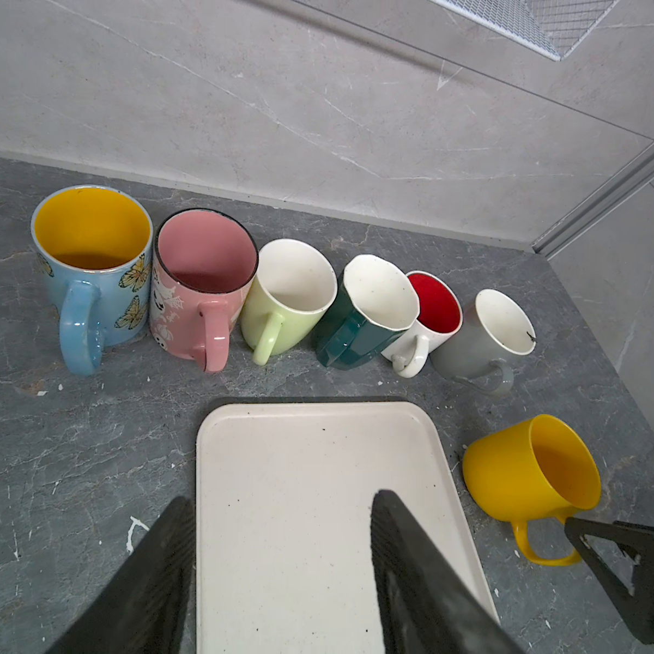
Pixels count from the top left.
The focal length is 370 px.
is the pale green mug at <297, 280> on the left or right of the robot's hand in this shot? right
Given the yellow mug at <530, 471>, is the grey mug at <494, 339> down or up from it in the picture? up
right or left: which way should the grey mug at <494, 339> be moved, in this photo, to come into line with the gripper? left
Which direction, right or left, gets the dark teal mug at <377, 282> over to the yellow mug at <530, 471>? right
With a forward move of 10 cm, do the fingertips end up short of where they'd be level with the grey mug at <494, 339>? yes
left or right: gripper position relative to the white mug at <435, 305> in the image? left
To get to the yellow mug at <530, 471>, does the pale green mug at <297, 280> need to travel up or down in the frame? down
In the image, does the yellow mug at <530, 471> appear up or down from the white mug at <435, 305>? down
